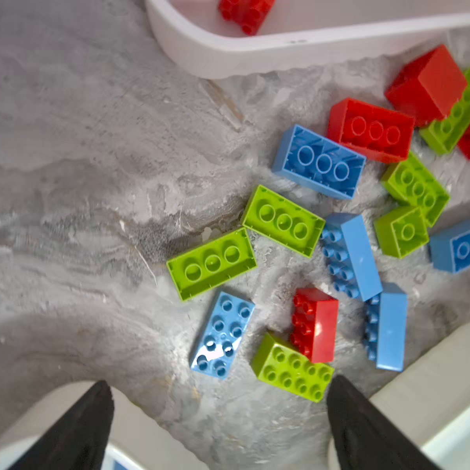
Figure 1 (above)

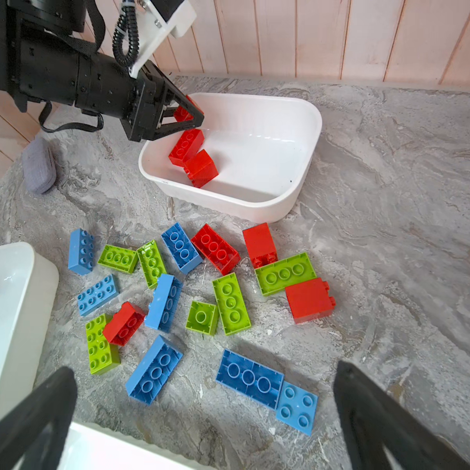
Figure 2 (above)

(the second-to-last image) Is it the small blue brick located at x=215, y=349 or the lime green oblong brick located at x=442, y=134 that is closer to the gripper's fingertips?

small blue brick

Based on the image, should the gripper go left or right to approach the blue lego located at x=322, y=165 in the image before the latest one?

right

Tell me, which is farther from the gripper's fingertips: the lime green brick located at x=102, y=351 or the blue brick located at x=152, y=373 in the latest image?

lime green brick

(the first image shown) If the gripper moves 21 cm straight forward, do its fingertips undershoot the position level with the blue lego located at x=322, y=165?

no

